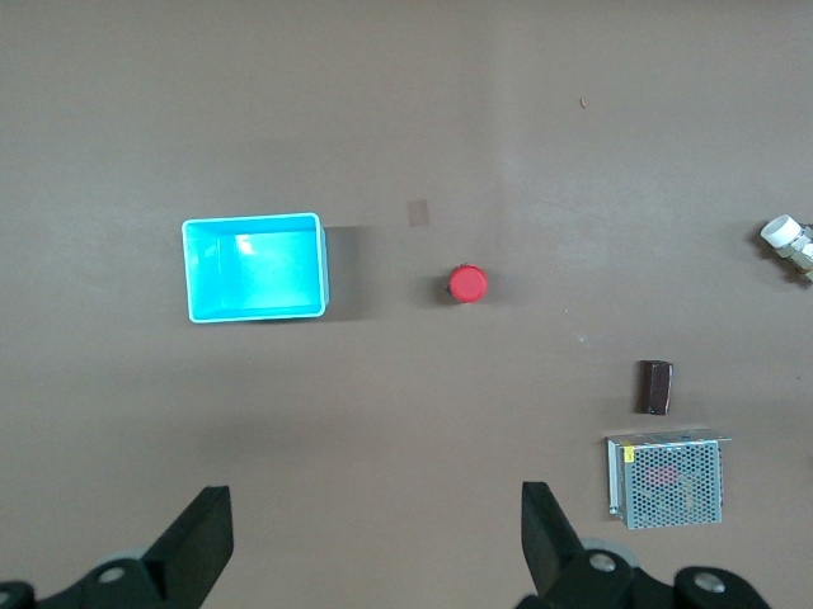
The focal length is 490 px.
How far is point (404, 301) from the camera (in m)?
0.588
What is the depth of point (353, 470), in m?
0.600
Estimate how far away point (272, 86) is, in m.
0.571
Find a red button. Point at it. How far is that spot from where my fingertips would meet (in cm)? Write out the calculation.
Where the fingertips would meet: at (379, 495), depth ~ 16.4 cm
Red button: at (466, 279), depth ~ 51.2 cm
Forward = object depth - fingertip depth = 51.2 - 16.4 = 34.8 cm
Right of the fingertips ~ 6.9 cm
Down from the fingertips ~ -9.4 cm
Straight-line distance = sqrt(forward**2 + right**2 + down**2) = sqrt(34.8**2 + 6.9**2 + (-9.4)**2) = 36.7 cm
